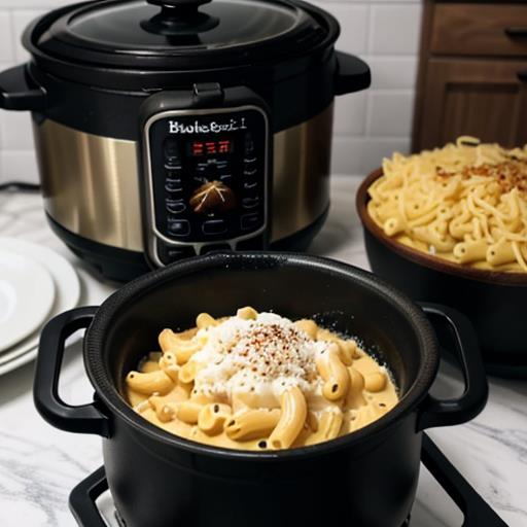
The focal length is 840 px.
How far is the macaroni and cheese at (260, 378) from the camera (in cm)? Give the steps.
Edges: (140, 363), (394, 404)
Physical size ≈ 19.8 cm
Size in the image = √((394 - 140)² + (404 - 363)²) = 257 px
Depth = focal length · physical size / size in the image = 840 · 19.8 / 257 = 64.7 cm
